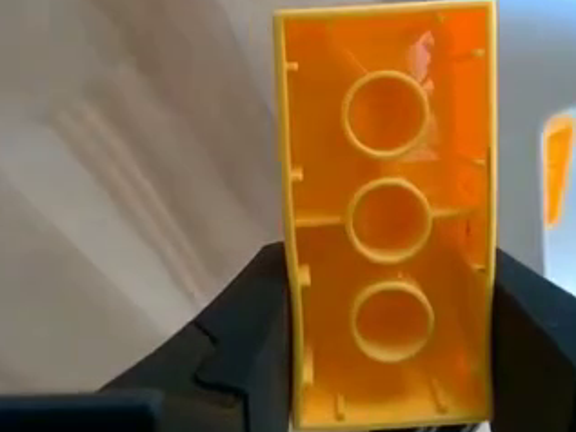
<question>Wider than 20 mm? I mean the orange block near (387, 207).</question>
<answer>yep</answer>
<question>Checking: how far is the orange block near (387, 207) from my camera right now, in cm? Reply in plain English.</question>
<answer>The depth of the orange block near (387, 207) is 8.9 cm.</answer>
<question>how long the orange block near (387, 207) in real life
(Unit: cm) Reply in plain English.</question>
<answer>From one end to the other, the orange block near (387, 207) is roughly 6.4 cm.</answer>
